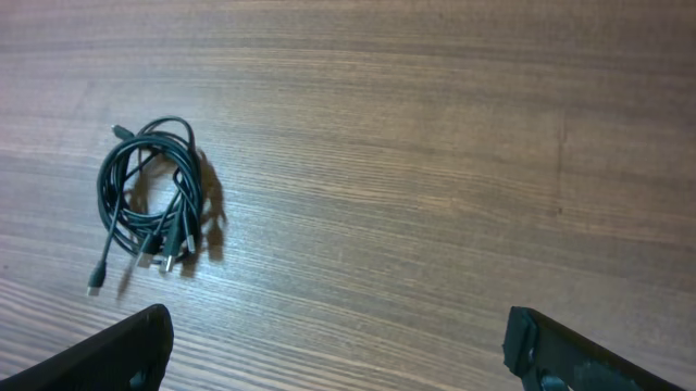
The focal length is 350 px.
From this vantage point, how far off is the surface at (554, 311)?
A) 9.3 inches
B) 4.5 inches
C) 2.2 inches
=> A)
farther from camera: the surface at (444, 87) or the surface at (76, 358)?
A) the surface at (444, 87)
B) the surface at (76, 358)
=> A)
Give me the depth of the surface at (411, 82).
A) 8.9 inches
B) 12.6 inches
=> B)
The surface at (534, 257) is how far from the camera?
A) 4.7 inches
B) 9.8 inches
=> B)
Need depth of the surface at (294, 274) from the camera.
A) 16.4 inches
B) 10.9 inches
C) 7.2 inches
D) 24.7 inches
=> B)
Work out how far the surface at (196, 209) is from the camera's viewpoint.
A) 22.2 inches
B) 5.9 inches
C) 11.5 inches
D) 3.1 inches
=> C)
